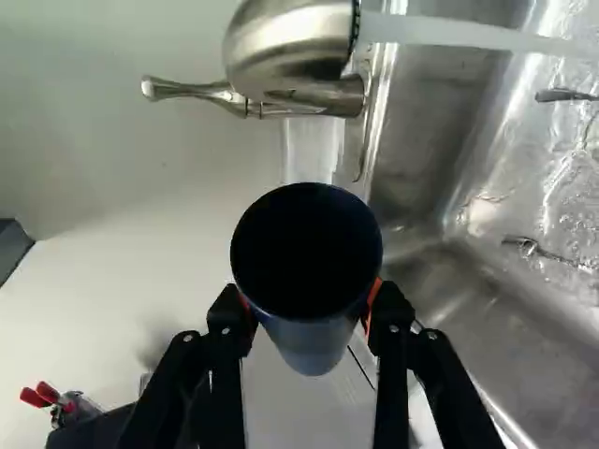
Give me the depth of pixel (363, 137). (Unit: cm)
The depth is 33.5 cm.
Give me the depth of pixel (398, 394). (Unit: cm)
The depth is 9.2 cm.
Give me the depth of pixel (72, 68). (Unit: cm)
The depth is 26.4 cm.
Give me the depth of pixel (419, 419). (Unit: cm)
The depth is 39.5 cm.
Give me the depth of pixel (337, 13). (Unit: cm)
The depth is 8.5 cm.
